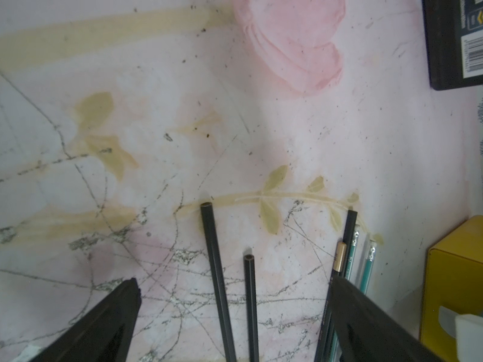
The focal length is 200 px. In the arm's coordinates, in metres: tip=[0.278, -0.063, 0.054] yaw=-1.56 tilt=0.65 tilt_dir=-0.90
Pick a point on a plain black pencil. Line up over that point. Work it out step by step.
Plain black pencil: pixel (207, 214)
Spot straight below the gripper: (204, 257)
Offset right in the picture ≈ 0.001 m
Offset up in the picture ≈ 0.027 m
Picture right, in the arm's axes = (cos(yaw), sin(yaw)) = (cos(-1.56), sin(-1.56)) = (0.011, -1.000)
Picture up, in the arm's axes = (-sin(yaw), cos(yaw)) = (1.000, 0.011)
Move = offset right · picture right + offset up · picture up = 0.001 · (0.011, -1.000) + 0.027 · (1.000, 0.011) = (0.027, -0.001) m
Target = tip + move = (0.278, -0.063) + (0.027, -0.001) = (0.305, -0.064) m
Distance to move = √(0.027² + (-0.001)²) = 0.027 m
Already lined up (within 0.02 m)? 0.027 ≥ 0.02, so no
